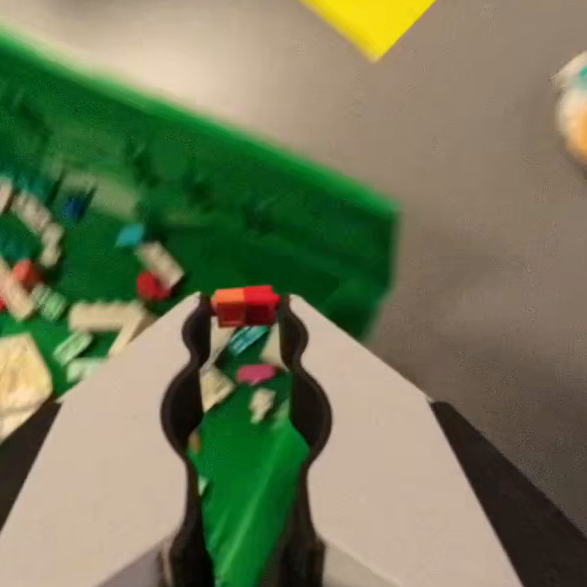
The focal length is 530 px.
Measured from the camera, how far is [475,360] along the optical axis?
25.3 centimetres

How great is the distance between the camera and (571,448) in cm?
24.6

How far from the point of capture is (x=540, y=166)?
27.9cm

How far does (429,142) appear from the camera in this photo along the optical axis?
0.278 meters

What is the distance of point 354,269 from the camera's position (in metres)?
0.200

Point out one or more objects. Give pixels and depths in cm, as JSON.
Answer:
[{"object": "red-orange brick", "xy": [245, 305], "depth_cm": 14.5}]

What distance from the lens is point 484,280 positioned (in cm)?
26.3

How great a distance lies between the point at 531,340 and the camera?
25.7cm

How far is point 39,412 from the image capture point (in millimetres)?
87
